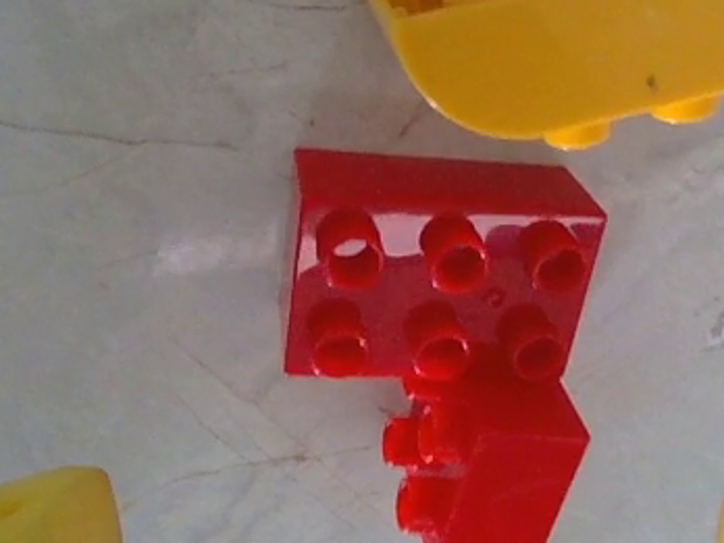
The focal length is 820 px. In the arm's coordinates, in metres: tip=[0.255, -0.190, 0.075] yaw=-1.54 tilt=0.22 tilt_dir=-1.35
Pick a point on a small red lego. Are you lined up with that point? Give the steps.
Small red lego: pixel (431, 265)
Spot straight below the gripper: (366, 335)
Gap right in the picture ~ 0.010 m
Gap up in the picture ~ 0.012 m
Picture right, in the arm's axes = (cos(yaw), sin(yaw)) = (cos(-1.54), sin(-1.54)) = (0.031, -1.000)
Picture up, in the arm's axes = (-sin(yaw), cos(yaw)) = (1.000, 0.031)
Move = gap right * picture right + gap up * picture up = 0.010 * (0.031, -1.000) + 0.012 * (1.000, 0.031) = (0.012, -0.010) m
Target = tip + move = (0.255, -0.190) + (0.012, -0.010) = (0.267, -0.200) m
Distance to move = sqrt(0.012**2 + (-0.010)**2) = 0.016 m
Lined up (within 0.02 m)? 0.016 < 0.02, so yes
